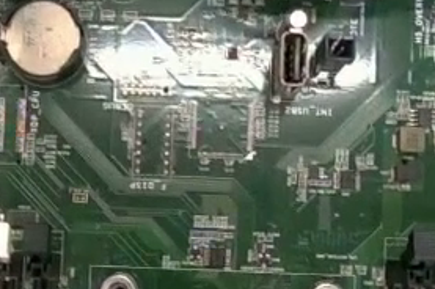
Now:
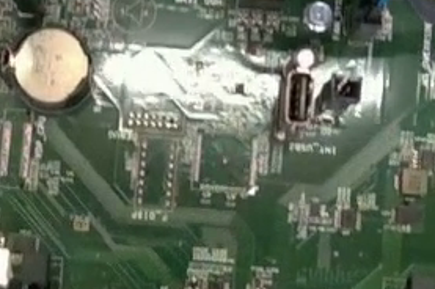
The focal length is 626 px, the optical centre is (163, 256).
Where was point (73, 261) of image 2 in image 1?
[73, 234]
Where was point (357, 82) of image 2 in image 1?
[350, 41]
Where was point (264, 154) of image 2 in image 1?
[261, 119]
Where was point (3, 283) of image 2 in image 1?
[5, 257]
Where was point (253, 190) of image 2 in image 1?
[251, 155]
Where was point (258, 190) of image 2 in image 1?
[256, 155]
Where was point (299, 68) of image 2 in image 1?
[292, 29]
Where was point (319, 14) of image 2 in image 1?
out of view
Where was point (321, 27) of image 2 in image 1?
out of view
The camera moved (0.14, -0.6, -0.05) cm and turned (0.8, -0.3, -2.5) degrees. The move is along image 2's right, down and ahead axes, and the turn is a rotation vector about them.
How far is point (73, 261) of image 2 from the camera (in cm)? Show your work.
Same point in image 1: (73, 234)
Lens distortion: small
Corrected for the turn = (73, 234) rotated by (-0.8, 0.3, 2.5) degrees = (77, 239)
Disparity in y = 239 - 261 = -22 px
Pixels from centre = 239 - 256 = -17 px
Depth = (focal length * move down - pixels from centre * move ahead) / disparity = (626 * (-0.6) - (-17) * (-0.05)) / (-22) = (-375.6 - 0.85) / (-22) = -376.45 / (-22) = 17.1 cm
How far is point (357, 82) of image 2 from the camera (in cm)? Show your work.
Same point in image 1: (350, 41)
Lens distortion: small
Corrected for the turn = (350, 41) rotated by (-0.8, 0.3, 2.5) degrees = (362, 59)
Disparity in y = 59 - 82 = -23 px
Pixels from centre = 59 - 256 = -197 px
Depth = (focal length * move down - pixels from centre * move ahead) / disparity = (626 * (-0.6) - (-197) * (-0.05)) / (-23) = (-375.6 - 9.85) / (-23) = -385.45 / (-23) = 16.8 cm
